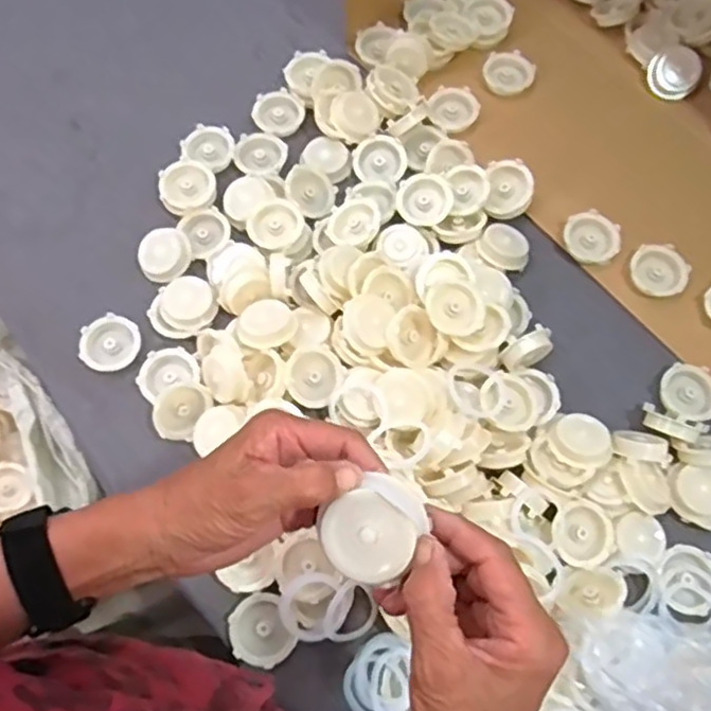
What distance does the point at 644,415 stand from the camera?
0.67 metres

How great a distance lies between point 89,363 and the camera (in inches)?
26.93

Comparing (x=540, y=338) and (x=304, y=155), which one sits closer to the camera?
(x=540, y=338)

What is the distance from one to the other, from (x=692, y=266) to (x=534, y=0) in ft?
1.28

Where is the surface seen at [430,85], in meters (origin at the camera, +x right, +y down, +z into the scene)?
(0.087, -0.312, 0.803)

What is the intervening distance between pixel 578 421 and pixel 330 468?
36.9 cm

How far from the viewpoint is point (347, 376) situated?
2.186 feet

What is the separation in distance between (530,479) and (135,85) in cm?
62.5

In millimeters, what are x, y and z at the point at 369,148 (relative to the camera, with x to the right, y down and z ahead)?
(15, -229, 771)

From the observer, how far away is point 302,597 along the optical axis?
609 mm

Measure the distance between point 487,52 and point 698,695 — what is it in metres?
0.69

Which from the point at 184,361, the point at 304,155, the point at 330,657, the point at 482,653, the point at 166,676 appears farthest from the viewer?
the point at 304,155

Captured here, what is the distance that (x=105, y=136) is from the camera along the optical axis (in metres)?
0.80

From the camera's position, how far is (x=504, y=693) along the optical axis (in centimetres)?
32.0

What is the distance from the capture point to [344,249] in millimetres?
694

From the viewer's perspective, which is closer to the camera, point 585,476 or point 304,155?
point 585,476

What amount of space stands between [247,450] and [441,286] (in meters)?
0.34

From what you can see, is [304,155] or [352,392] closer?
[352,392]

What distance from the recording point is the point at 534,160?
0.78 m

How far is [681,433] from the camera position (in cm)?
65.0

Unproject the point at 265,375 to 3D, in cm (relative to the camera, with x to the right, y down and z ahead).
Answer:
(-8.6, 1.9, 66.5)

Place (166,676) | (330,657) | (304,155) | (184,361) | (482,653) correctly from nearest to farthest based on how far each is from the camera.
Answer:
(482,653)
(166,676)
(330,657)
(184,361)
(304,155)

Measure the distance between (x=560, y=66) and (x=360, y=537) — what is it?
2.232 ft
